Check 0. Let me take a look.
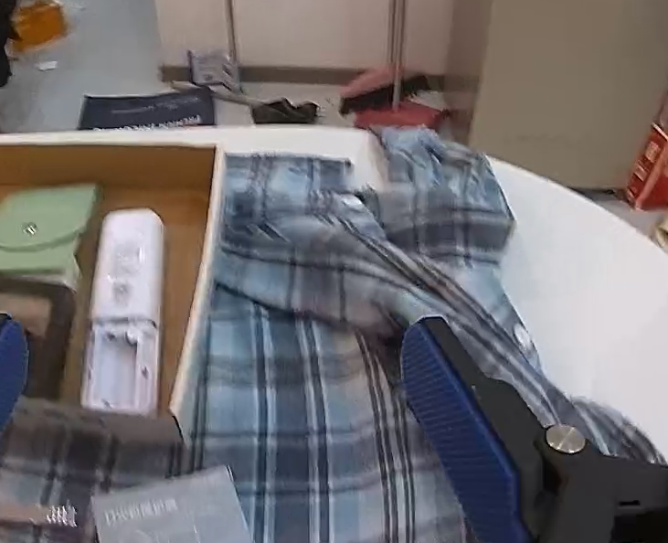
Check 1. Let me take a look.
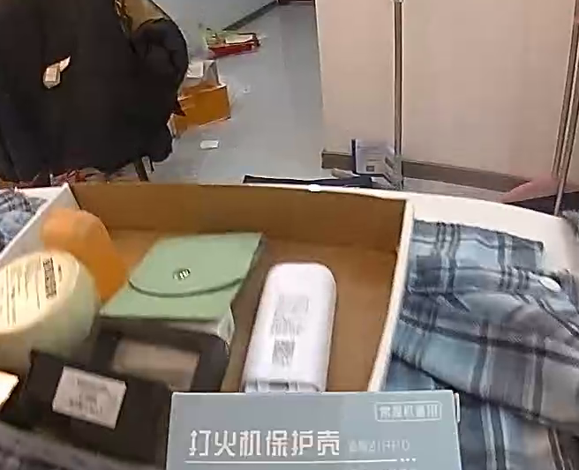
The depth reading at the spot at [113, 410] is 21.1 cm.
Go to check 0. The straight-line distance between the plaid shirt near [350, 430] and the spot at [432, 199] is 14.6 cm.
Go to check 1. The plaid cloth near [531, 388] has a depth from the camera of 22.5 cm.
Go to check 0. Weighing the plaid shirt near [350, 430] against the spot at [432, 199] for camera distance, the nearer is the plaid shirt near [350, 430].
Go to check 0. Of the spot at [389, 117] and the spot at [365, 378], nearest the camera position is the spot at [365, 378].
